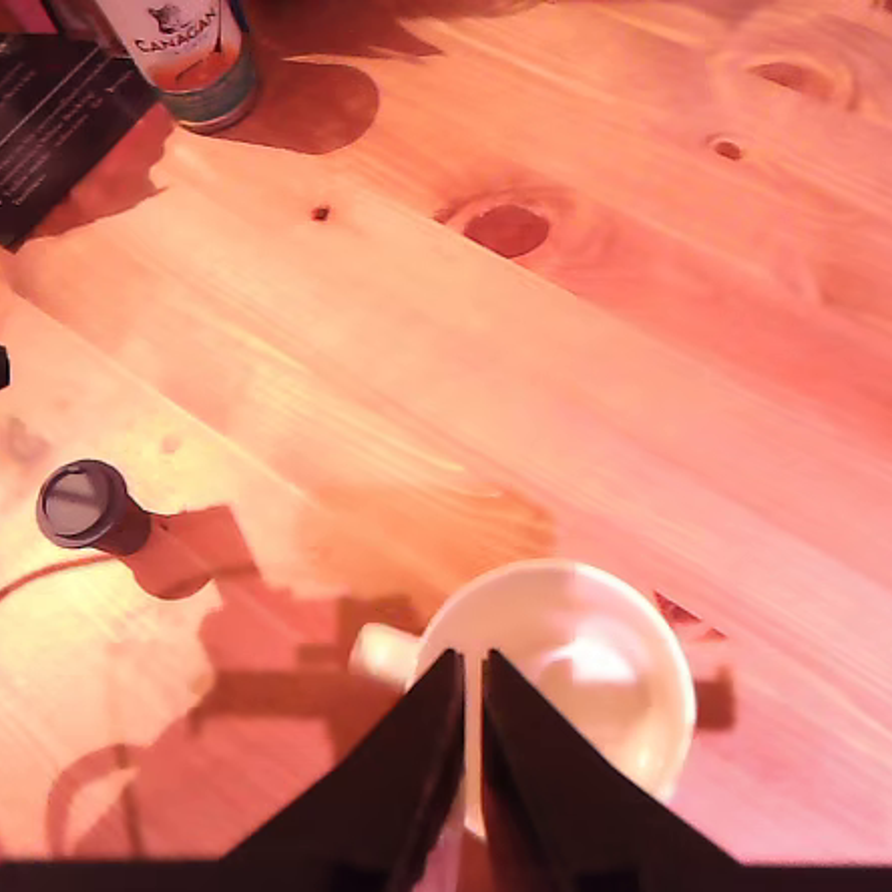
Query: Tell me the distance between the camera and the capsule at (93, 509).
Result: Estimated at 14 inches.
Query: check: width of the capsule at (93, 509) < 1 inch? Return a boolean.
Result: false
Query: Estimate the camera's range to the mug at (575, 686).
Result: It's 11 inches away.
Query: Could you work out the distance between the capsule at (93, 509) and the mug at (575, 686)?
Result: About 8 inches apart.
